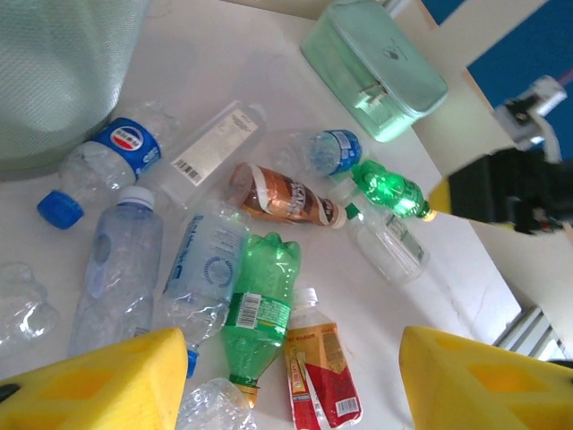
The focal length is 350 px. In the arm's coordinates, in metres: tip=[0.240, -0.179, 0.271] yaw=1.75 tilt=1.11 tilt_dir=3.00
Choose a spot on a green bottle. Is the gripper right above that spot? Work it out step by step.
Green bottle: pixel (260, 309)
Spot straight below the gripper: (125, 407)
Gap right in the picture: about 0.089 m
Gap up in the picture: about 0.078 m
Picture right, in the arm's axes = (cos(yaw), sin(yaw)) = (cos(1.75), sin(1.75)) = (-0.178, 0.984)
Picture up, in the arm's axes = (-sin(yaw), cos(yaw)) = (-0.984, -0.178)
Move = gap right * picture right + gap up * picture up = 0.089 * (-0.178, 0.984) + 0.078 * (-0.984, -0.178) = (-0.093, 0.074) m
New position = tip + move = (0.240, -0.179) + (-0.093, 0.074) = (0.147, -0.105) m
Distance to move = sqrt((-0.093)^2 + 0.074^2) = 0.119 m
Lined up (within 0.02 m)? 0.119 >= 0.02, so no
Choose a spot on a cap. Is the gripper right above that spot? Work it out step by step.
Cap: pixel (58, 208)
Spot straight below the gripper: (125, 407)
Gap right in the picture: about -0.089 m
Gap up in the picture: about 0.140 m
Picture right, in the arm's axes = (cos(yaw), sin(yaw)) = (cos(1.75), sin(1.75)) = (-0.178, 0.984)
Picture up, in the arm's axes = (-sin(yaw), cos(yaw)) = (-0.984, -0.178)
Move = gap right * picture right + gap up * picture up = -0.089 * (-0.178, 0.984) + 0.140 * (-0.984, -0.178) = (-0.122, -0.112) m
New position = tip + move = (0.240, -0.179) + (-0.122, -0.112) = (0.118, -0.291) m
Distance to move = sqrt((-0.122)^2 + (-0.112)^2) = 0.166 m
Lined up (within 0.02 m)? 0.166 >= 0.02, so no
